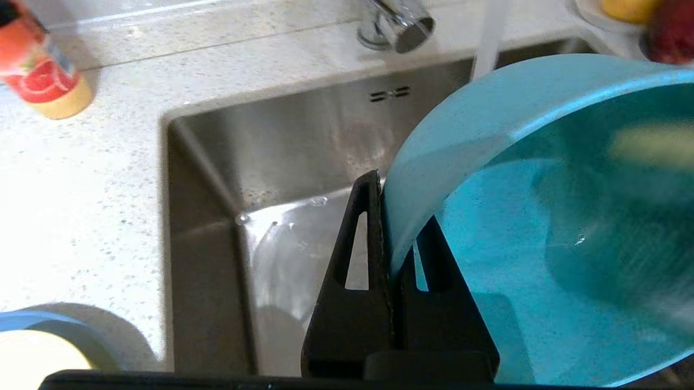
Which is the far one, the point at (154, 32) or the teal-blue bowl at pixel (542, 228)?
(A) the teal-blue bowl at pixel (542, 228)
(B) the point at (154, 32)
B
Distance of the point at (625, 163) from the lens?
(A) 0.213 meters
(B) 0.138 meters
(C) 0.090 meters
B
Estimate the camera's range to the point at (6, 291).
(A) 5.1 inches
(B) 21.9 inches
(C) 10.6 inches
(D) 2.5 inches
C
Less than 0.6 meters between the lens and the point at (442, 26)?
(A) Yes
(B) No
A
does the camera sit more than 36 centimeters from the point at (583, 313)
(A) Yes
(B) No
B
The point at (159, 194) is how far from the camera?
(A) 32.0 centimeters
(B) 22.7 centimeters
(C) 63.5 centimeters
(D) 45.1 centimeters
A
